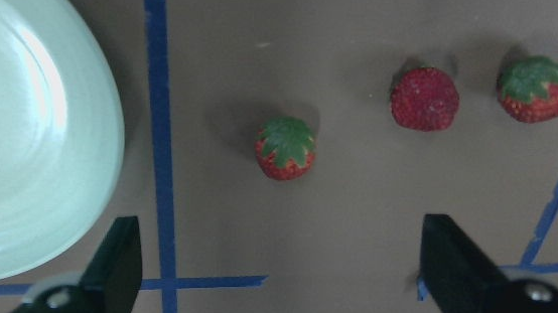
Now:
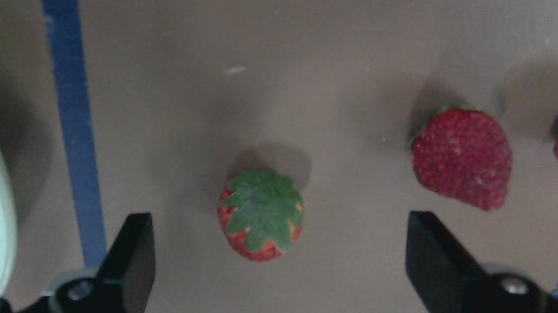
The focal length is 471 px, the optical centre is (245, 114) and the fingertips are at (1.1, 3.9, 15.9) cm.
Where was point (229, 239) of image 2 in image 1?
[262, 163]
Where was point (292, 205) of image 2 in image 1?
[306, 136]
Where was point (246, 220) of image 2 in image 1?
[273, 145]
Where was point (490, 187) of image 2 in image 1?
[439, 112]
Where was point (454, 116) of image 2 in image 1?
[416, 71]
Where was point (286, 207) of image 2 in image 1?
[301, 137]
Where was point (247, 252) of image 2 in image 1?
[275, 169]
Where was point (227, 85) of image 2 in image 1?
[258, 56]
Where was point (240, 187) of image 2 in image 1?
[269, 125]
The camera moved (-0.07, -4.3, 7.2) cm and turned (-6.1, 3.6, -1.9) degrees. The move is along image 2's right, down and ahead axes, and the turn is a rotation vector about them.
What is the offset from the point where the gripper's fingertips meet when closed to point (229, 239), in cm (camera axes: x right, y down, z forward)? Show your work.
Match in image 1: (262, 163)
Lens distortion: small
Corrected for the turn = (262, 163) rotated by (6.1, -3.6, 1.9) degrees = (232, 113)
Shift in y = 113 - 239 = -126 px
Pixels from centre = 113 - 114 = -1 px
Depth = (focal length * move down - pixels from centre * move ahead) / shift = (471 * (-4.3) - (-1) * 7.2) / (-126) = (-2025.3 - (-7.2)) / (-126) = -2018.1 / (-126) = 16.0 cm
Right of the camera = (x - centre x) * depth / focal length = (229 - 245) * 16.0 / 471 = -0.5 cm
Down from the camera = (y - centre y) * depth / focal length = (239 - 114) * 16.0 / 471 = 4.2 cm
Offset = (right, down, depth) - fingertips = (-0.5, 4.2, 16.0) - (1.1, 3.9, 15.9) = (-1.6, 0.3, 0.1) cm
Would closing now pinch that exact spot? yes
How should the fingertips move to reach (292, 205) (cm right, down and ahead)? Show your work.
Match in image 1: (306, 136)
Lens distortion: small
Corrected for the turn = (306, 136) rotated by (6.1, -3.6, 1.9) degrees = (276, 87)
Shift in y = 87 - 205 = -118 px
Pixels from centre = 87 - 114 = -27 px
Depth = (focal length * move down - pixels from centre * move ahead) / shift = (471 * (-4.3) - (-27) * 7.2) / (-118) = (-2025.3 - (-194.4)) / (-118) = -1830.9 / (-118) = 15.5 cm
Right of the camera = (x - centre x) * depth / focal length = (292 - 245) * 15.5 / 471 = 1.5 cm
Down from the camera = (y - centre y) * depth / focal length = (205 - 114) * 15.5 / 471 = 3.0 cm
Offset = (right, down, depth) - fingertips = (1.5, 3.0, 15.5) - (1.1, 3.9, 15.9) = (0.4, -0.9, -0.4) cm
Would closing now pinch that exact spot? yes
